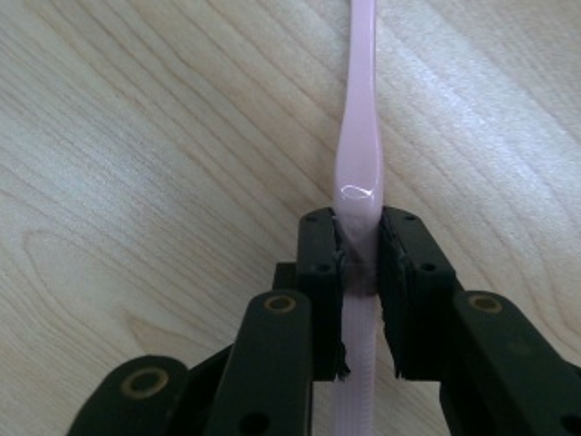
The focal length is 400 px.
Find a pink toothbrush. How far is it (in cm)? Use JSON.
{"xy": [358, 164], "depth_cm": 9.0}
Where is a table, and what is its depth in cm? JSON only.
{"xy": [120, 137], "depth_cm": 11.8}
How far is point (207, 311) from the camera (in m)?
0.13
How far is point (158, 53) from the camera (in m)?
0.11
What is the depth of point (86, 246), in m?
0.13
